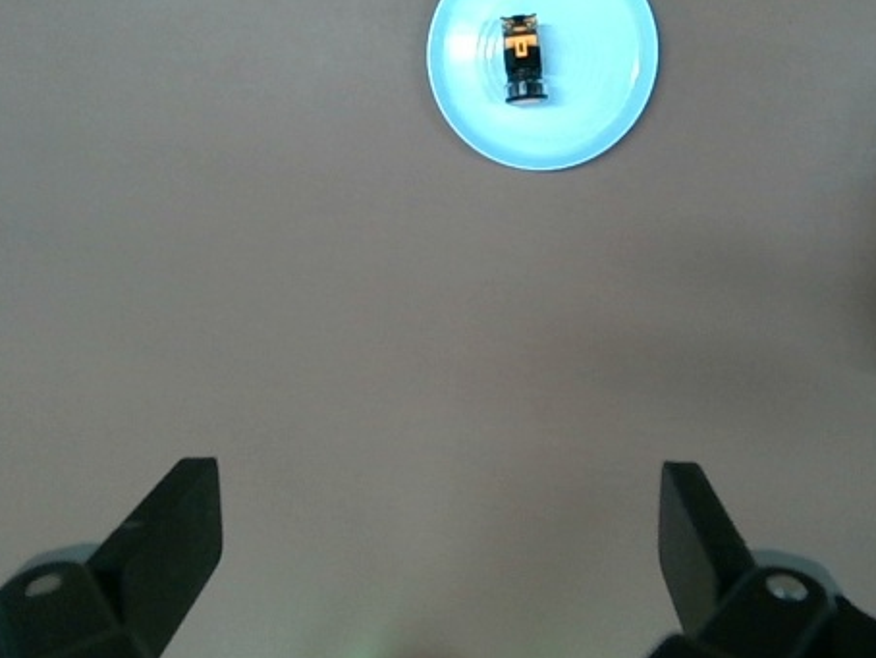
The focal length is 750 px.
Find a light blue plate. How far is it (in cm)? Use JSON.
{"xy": [599, 27], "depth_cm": 60.7}
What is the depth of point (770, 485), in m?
0.651
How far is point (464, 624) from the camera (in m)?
0.694
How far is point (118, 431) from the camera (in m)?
0.697
